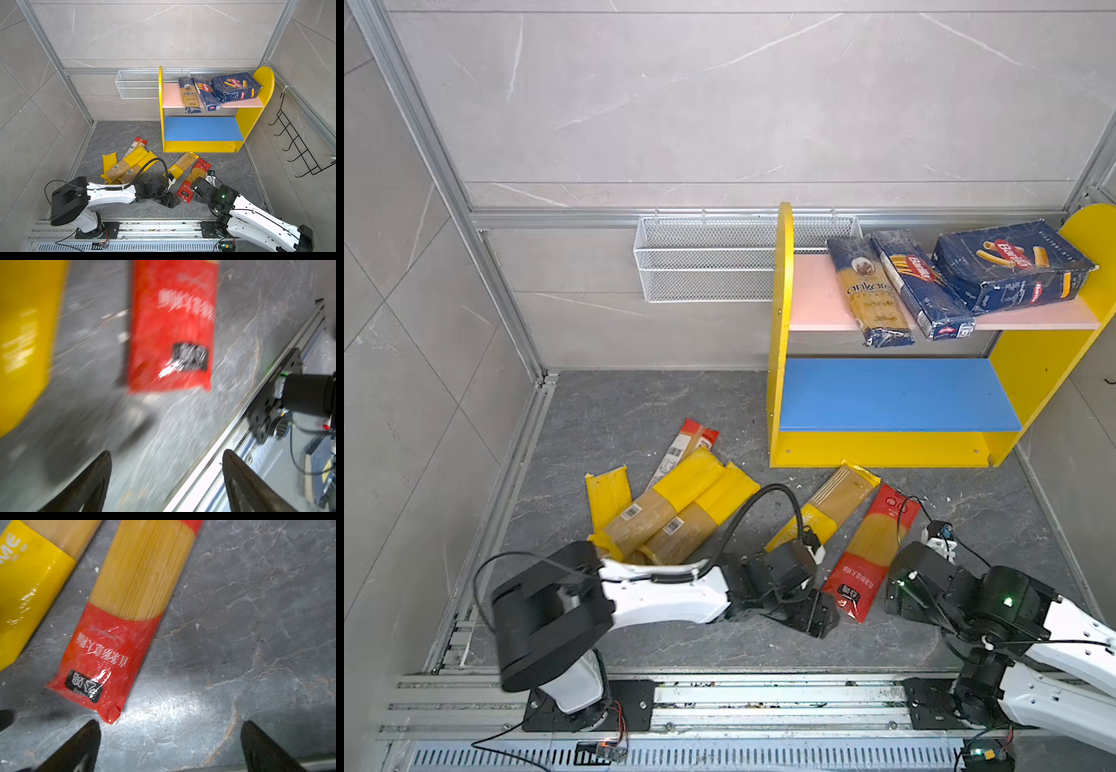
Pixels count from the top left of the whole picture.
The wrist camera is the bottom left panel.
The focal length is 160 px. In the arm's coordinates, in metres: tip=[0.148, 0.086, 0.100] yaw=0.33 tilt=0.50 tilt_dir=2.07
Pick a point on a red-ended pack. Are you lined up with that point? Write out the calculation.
Red-ended pack: at (140, 590)
Where the gripper would land: (177, 682)
Error right in the image ~ -0.038 m
Error up in the image ~ 0.096 m
Image right, in the arm's axes = (cos(yaw), sin(yaw)) = (cos(0.33), sin(0.33)) = (0.946, 0.324)
Image up, in the arm's axes = (-sin(yaw), cos(yaw)) = (-0.324, 0.946)
Move = error right * image right + error up * image up = -0.038 * (0.946, 0.324) + 0.096 * (-0.324, 0.946) = (-0.067, 0.079) m
Target = tip + move = (0.148, 0.086) + (-0.067, 0.079) = (0.081, 0.165) m
Distance to move = sqrt((-0.067)**2 + 0.079**2) = 0.104 m
Lined up (within 0.02 m)? 0.104 >= 0.02, so no
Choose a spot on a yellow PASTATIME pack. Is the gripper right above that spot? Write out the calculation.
Yellow PASTATIME pack: at (25, 578)
Where the gripper would land: (177, 682)
Error right in the image ~ -0.165 m
Error up in the image ~ 0.110 m
Image right, in the arm's axes = (cos(yaw), sin(yaw)) = (cos(0.33), sin(0.33)) = (0.946, 0.324)
Image up, in the arm's axes = (-sin(yaw), cos(yaw)) = (-0.324, 0.946)
Move = error right * image right + error up * image up = -0.165 * (0.946, 0.324) + 0.110 * (-0.324, 0.946) = (-0.192, 0.051) m
Target = tip + move = (0.148, 0.086) + (-0.192, 0.051) = (-0.044, 0.137) m
Distance to move = sqrt((-0.192)**2 + 0.051**2) = 0.199 m
Lined up (within 0.02 m)? 0.199 >= 0.02, so no
